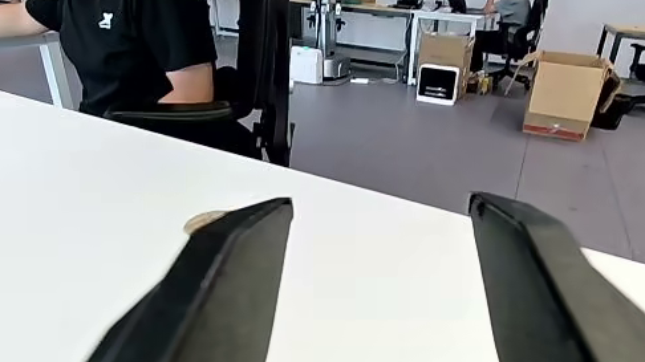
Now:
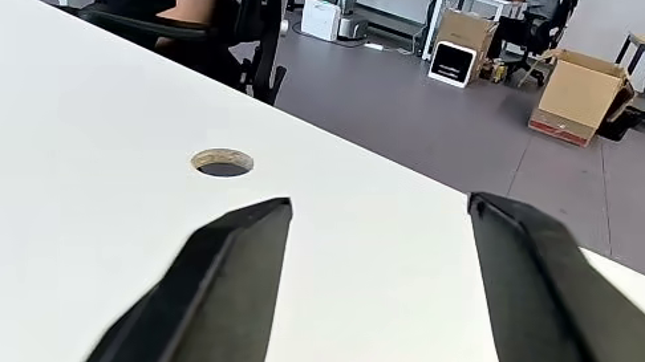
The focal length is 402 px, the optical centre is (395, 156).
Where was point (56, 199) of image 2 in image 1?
[60, 288]
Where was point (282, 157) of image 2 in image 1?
hidden
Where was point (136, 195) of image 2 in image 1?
[136, 271]
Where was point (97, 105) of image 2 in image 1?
[91, 189]
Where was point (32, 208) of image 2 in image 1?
[39, 301]
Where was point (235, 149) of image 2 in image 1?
[228, 208]
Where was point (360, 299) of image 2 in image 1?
[364, 335]
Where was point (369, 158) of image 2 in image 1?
[360, 193]
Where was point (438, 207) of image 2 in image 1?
[433, 230]
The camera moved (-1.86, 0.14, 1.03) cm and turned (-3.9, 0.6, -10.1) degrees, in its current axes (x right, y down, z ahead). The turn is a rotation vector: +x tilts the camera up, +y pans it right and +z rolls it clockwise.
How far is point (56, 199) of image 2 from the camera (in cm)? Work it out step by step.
In image 1: (60, 288)
Lens distortion: small
With the camera's turn undone = (60, 288) rotated by (3.9, -0.6, 10.1) degrees = (42, 199)
Disparity in x = 42 - 56 = -14 px
Pixels from centre = 42 - 395 = -353 px
Depth = (focal length * move right - pixels from centre * move ahead) / disparity = (402 * (-1.86) - (-353) * 1.03) / (-14) = (-747.72 - (-363.59)) / (-14) = -384.13 / (-14) = 27.4 cm
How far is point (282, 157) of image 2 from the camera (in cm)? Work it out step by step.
In image 1: hidden, so can't triangulate
Estimated depth: about 38.4 cm
